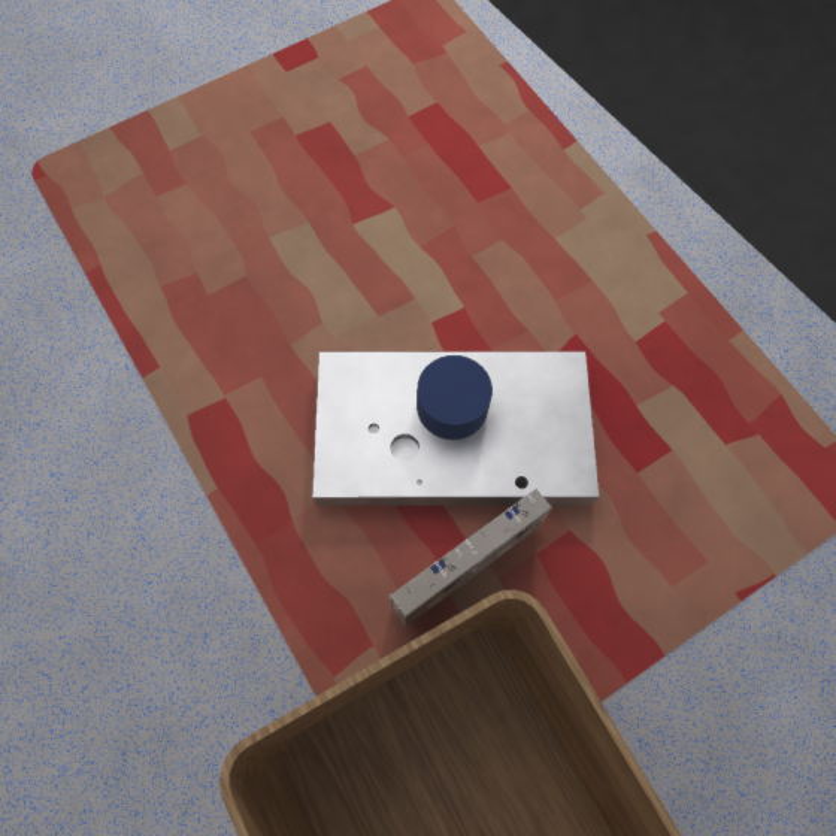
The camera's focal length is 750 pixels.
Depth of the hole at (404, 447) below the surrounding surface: 10mm
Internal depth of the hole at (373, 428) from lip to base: 7mm
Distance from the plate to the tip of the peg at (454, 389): 33mm
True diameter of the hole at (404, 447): 22mm
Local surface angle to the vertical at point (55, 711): 90 degrees
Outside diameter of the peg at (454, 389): 54mm
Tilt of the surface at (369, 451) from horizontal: 0 degrees
